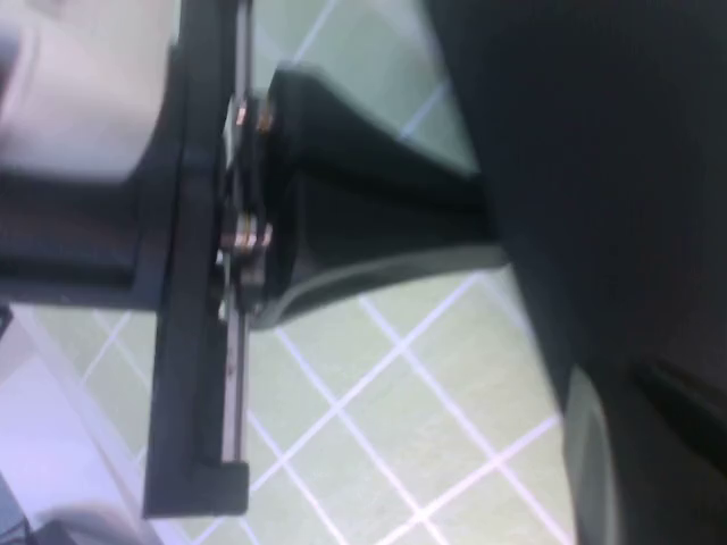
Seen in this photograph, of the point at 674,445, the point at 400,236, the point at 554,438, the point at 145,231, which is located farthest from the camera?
the point at 554,438

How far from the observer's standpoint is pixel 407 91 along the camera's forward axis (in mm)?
233

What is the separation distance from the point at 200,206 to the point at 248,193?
0.045 feet

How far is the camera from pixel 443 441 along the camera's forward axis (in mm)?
244

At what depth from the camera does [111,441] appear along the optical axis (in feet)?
1.214

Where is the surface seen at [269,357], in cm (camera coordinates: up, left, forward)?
(-2.9, 3.8, 28.4)

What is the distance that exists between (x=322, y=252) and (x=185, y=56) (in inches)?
1.85

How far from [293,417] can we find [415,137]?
124 millimetres

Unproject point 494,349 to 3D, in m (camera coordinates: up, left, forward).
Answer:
(-0.020, -0.044, 0.226)

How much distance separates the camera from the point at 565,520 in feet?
0.734

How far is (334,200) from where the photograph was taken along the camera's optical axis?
14.6 centimetres

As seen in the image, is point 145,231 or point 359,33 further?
point 359,33

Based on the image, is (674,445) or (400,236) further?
(400,236)

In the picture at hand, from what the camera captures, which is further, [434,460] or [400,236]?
[434,460]

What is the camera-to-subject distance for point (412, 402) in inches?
9.76

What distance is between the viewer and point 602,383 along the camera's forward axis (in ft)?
0.328

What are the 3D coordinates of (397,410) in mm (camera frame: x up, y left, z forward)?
(-45, -13, 253)

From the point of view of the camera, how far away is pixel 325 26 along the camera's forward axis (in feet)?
0.809

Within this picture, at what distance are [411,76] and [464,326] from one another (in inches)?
3.37

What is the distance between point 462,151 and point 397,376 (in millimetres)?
83

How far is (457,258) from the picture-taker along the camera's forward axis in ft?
0.572

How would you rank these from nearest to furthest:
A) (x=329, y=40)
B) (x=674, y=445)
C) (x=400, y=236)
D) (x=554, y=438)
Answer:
(x=674, y=445)
(x=400, y=236)
(x=554, y=438)
(x=329, y=40)

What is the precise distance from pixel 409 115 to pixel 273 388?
126mm
